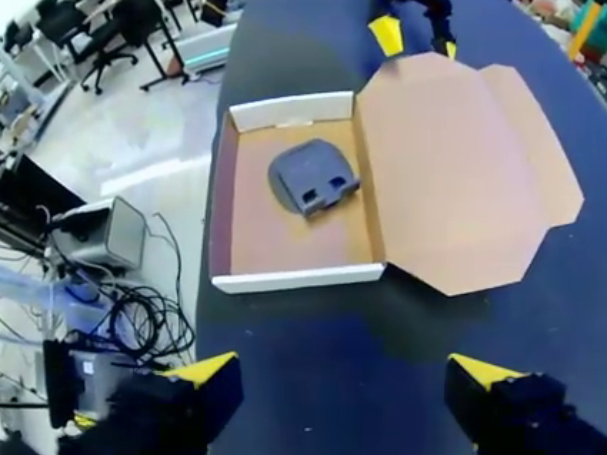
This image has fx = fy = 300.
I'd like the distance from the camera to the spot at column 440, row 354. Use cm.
22.9 centimeters.
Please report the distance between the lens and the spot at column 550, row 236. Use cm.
25.3 centimeters.
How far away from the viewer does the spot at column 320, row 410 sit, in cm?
22.5 centimeters.
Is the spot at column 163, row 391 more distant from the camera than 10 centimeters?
No.
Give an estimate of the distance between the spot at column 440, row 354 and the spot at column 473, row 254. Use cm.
9.7 centimeters.
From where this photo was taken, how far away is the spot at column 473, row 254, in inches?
8.0 inches.
